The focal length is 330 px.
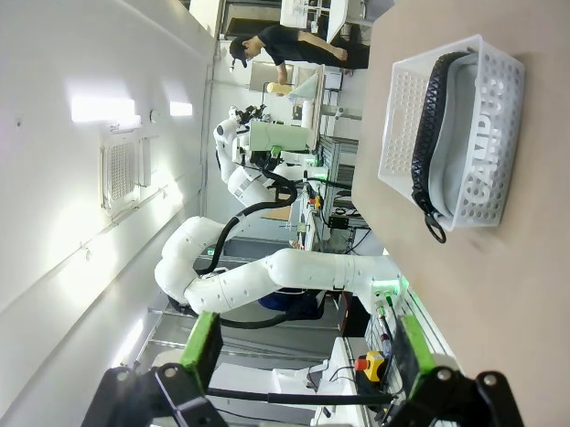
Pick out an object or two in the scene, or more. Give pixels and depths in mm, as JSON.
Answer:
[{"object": "grey pouch", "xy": [454, 133], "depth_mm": 340}]

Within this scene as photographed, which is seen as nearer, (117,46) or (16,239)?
(16,239)

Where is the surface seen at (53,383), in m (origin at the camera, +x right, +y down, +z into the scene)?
(-2.431, 1.773, 2.565)

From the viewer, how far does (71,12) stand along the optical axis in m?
2.428

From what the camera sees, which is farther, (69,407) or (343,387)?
(69,407)

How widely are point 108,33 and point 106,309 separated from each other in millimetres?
3416

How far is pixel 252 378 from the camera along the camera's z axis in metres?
1.503

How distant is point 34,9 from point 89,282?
3.000 metres

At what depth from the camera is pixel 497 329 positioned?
35.9cm

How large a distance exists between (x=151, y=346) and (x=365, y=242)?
4.094m

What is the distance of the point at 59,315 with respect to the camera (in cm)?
279.7

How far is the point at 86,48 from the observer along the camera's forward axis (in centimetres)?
283.0

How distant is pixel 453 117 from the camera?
333mm

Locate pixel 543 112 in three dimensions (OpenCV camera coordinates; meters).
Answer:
(0.275, -0.110, 0.266)

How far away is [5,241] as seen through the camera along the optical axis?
2.099 meters

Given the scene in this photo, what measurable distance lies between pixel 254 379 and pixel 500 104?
156.3cm

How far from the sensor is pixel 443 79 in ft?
1.057

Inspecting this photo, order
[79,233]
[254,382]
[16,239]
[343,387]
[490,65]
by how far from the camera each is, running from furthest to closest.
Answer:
[79,233] → [16,239] → [254,382] → [343,387] → [490,65]
